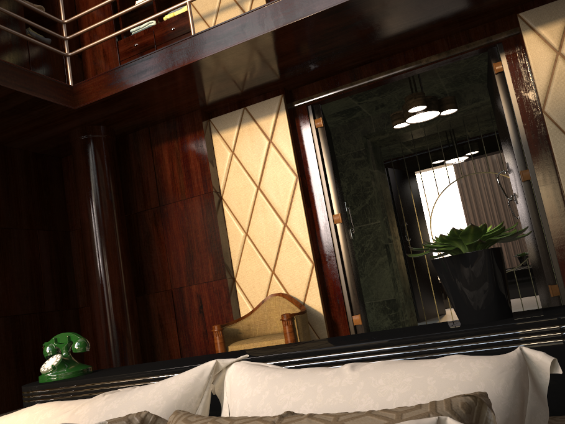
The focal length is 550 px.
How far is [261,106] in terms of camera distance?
150 inches

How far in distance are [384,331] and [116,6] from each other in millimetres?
4517

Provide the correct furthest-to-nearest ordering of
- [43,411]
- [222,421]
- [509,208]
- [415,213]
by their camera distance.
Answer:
1. [415,213]
2. [509,208]
3. [43,411]
4. [222,421]

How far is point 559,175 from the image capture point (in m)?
3.07

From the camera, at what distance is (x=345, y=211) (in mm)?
4339

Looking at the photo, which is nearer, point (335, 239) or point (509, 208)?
point (335, 239)

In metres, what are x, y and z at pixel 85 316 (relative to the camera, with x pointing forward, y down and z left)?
(4.21, 0.81, 1.52)

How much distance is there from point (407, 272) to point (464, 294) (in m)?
4.18

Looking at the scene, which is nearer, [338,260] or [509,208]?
[338,260]

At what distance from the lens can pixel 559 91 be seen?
3.07m

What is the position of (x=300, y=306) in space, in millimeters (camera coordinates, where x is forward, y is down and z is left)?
(3414, 583, -111)

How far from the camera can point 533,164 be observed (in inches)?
127

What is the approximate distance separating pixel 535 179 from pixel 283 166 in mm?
1547

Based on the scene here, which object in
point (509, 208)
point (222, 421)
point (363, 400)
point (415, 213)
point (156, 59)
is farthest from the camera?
point (415, 213)

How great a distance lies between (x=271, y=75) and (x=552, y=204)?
6.09ft

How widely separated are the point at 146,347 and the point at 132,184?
3.96 ft

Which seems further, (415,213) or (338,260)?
(415,213)

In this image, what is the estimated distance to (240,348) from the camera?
128 inches

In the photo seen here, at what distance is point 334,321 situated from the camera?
11.9 feet

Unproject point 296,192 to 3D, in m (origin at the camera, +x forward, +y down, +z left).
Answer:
(3.67, -0.13, -0.09)

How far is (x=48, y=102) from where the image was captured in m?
3.37

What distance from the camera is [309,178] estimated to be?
12.4ft

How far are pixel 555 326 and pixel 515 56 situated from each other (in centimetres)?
270
